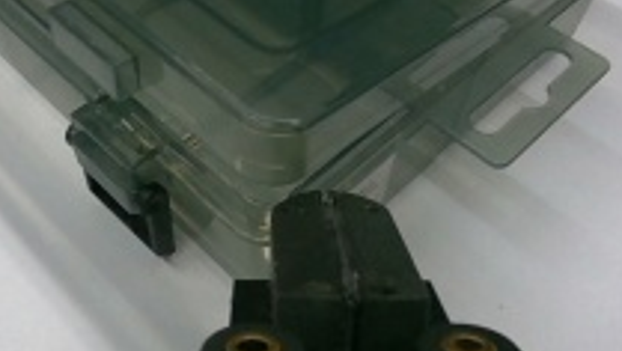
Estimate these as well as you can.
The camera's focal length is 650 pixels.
What's the distance from my viewpoint to the latch at pixel (x=126, y=171)?
Answer: 12.2 centimetres
How far from the camera would you say the surface at (x=93, y=156) is?
Answer: 12.9 centimetres
Which one is closer to the lens, the surface at (x=343, y=313) or the surface at (x=593, y=182), in this image?
Answer: the surface at (x=343, y=313)
Estimate the distance that separates the latch at pixel (x=126, y=171) and the surface at (x=343, y=313).
Answer: 6.3 centimetres
Camera-to-surface at (x=171, y=147) range?
Answer: 12.0 centimetres
What distance separates the surface at (x=462, y=46) from the camera?
Answer: 12.6 centimetres
